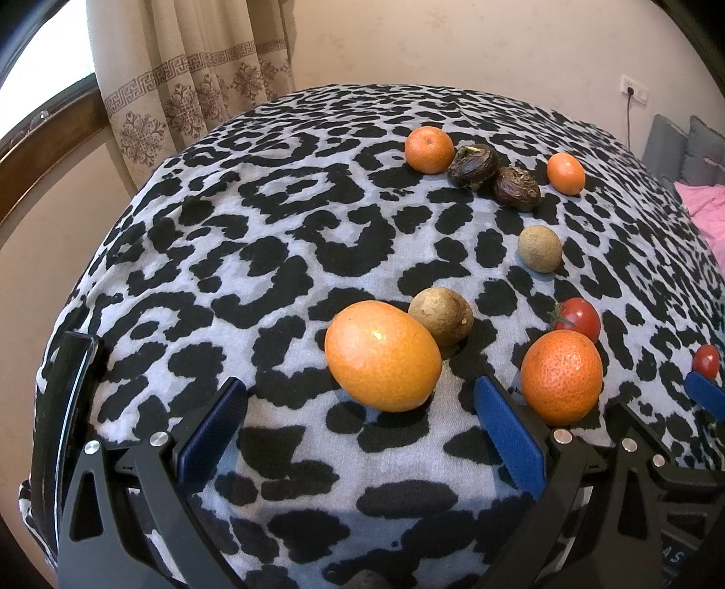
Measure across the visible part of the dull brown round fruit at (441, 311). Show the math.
Physical size ≈ 2.7 cm
Edge pixels: (421, 291), (465, 336)
Size in pixels = sqrt((465 - 421)^2 + (336 - 291)^2) = 63 px
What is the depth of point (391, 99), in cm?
32.4
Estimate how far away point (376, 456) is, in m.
0.092
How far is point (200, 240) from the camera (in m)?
0.172
